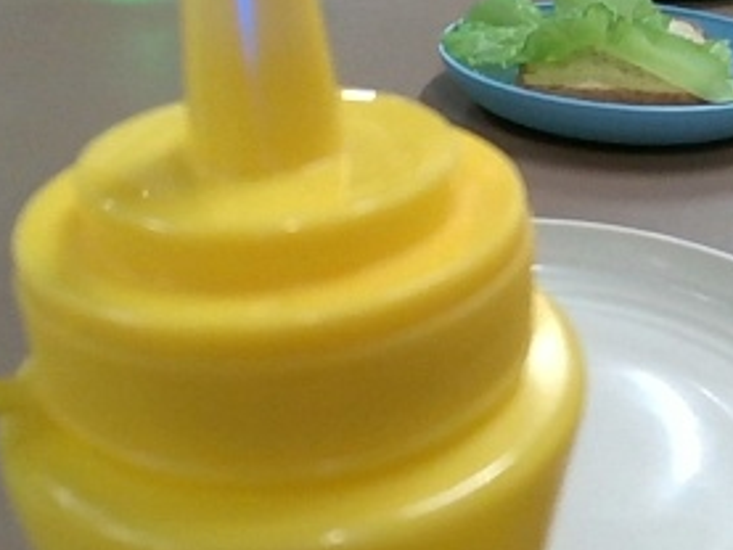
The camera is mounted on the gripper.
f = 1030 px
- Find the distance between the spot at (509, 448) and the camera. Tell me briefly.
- Depth: 66 millimeters.
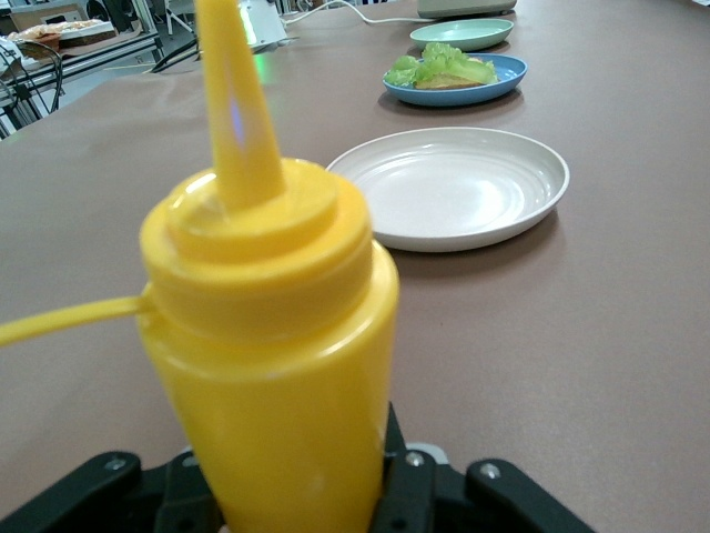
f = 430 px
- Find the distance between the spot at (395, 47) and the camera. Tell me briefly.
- Depth: 901 millimeters.
